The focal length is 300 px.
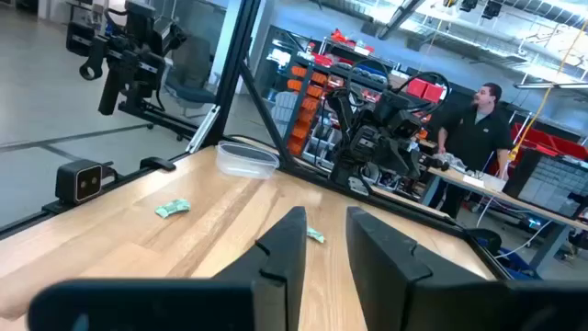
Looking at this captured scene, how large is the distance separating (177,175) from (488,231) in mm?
763

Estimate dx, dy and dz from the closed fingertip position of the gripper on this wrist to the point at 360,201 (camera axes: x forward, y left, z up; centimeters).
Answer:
(67.5, -16.0, -7.3)

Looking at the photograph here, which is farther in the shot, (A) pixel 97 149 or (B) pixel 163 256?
(A) pixel 97 149

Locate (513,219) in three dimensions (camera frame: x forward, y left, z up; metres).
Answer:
(3.828, -2.820, -0.677)

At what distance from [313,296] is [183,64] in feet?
11.87

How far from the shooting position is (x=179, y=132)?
802 mm

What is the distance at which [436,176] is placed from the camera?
97.91 inches

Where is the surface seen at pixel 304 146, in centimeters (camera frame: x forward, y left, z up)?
(276.9, -8.1, 18.9)

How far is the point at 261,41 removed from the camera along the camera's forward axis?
16.728ft

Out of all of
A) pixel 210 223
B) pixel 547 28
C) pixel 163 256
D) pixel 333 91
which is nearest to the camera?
pixel 163 256

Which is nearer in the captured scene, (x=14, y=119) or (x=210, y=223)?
(x=210, y=223)

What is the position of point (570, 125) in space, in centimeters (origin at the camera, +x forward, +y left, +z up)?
(422.6, -392.8, 59.5)

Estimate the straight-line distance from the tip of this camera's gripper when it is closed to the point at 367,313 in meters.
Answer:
0.04

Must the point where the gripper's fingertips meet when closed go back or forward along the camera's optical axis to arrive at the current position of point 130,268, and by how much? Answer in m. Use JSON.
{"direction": "forward", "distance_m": 0.215}

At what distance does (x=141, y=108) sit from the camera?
808 mm

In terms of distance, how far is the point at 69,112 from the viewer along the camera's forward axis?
2790 mm

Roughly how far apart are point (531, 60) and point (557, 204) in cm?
290.0

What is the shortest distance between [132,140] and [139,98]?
7.426 feet

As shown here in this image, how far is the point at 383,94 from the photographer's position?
2.110ft

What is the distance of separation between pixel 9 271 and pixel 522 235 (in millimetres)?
4764

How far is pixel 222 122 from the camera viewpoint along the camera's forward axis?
791 mm

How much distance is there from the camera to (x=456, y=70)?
4583 mm

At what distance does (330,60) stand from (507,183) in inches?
69.53

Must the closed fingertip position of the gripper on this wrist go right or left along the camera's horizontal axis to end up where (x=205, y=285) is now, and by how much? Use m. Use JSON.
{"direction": "left", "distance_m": 0.021}

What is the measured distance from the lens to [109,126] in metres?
2.84

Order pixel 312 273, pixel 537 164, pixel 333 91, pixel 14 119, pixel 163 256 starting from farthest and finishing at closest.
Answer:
pixel 14 119 > pixel 537 164 > pixel 333 91 > pixel 312 273 > pixel 163 256

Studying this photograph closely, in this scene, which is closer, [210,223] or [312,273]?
[312,273]
